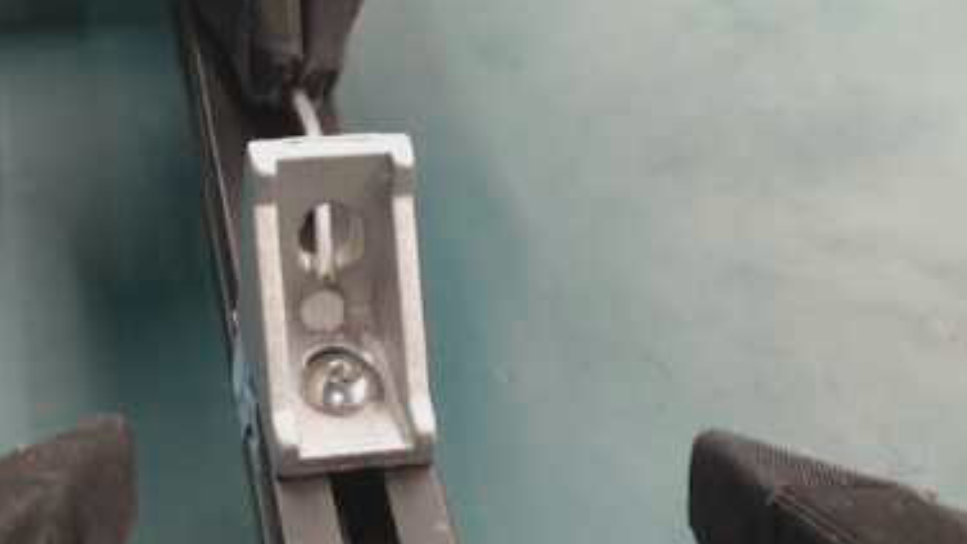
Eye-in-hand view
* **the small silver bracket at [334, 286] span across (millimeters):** 21
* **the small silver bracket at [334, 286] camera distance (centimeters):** 19.6
